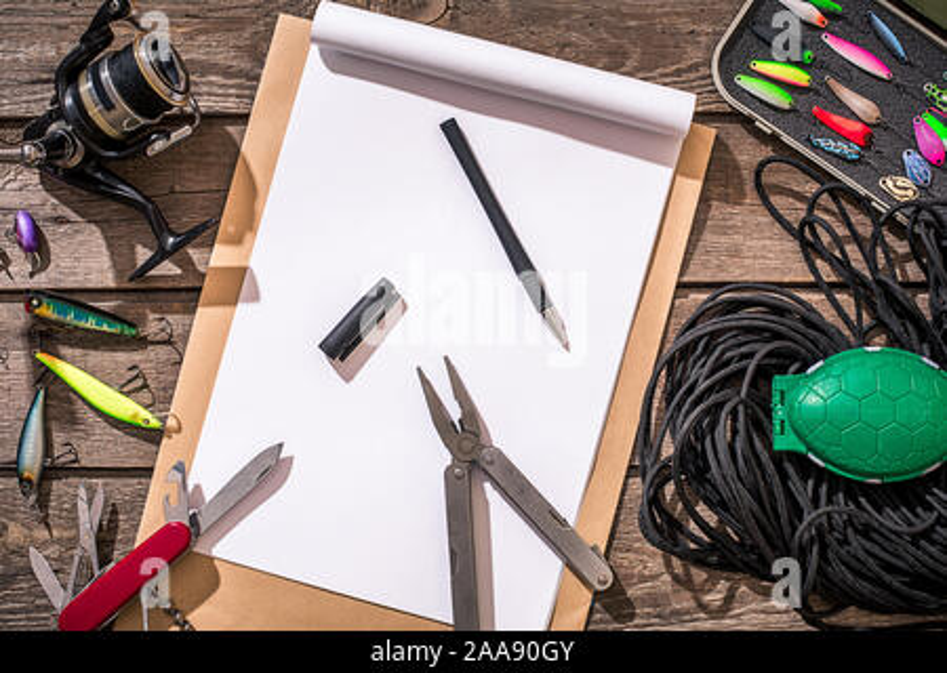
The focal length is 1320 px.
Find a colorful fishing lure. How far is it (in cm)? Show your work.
Location: (102, 394)
Edges: (36, 354), (160, 427)
Span in the image = sqrt((160 - 36)**2 + (427 - 354)**2) = 144 px
Actual span ~ 8.1 cm
Depth = focal length * actual span / span in the image = 1320 * 8.1 / 144 = 74.2 cm
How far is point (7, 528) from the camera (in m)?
0.742
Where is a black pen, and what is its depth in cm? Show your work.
Location: (506, 232)
Edges: (447, 120), (567, 350)
Span in the image = sqrt((567 - 447)**2 + (350 - 120)**2) = 259 px
Actual span ~ 14.1 cm
Depth = focal length * actual span / span in the image = 1320 * 14.1 / 259 = 71.9 cm
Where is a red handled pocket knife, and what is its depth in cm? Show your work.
Location: (150, 549)
Edges: (57, 610), (280, 451)
Span in the image = sqrt((280 - 57)**2 + (610 - 451)**2) = 274 px
Actual span ~ 14.9 cm
Depth = focal length * actual span / span in the image = 1320 * 14.9 / 274 = 71.8 cm
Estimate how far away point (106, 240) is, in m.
0.745
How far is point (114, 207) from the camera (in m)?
0.746
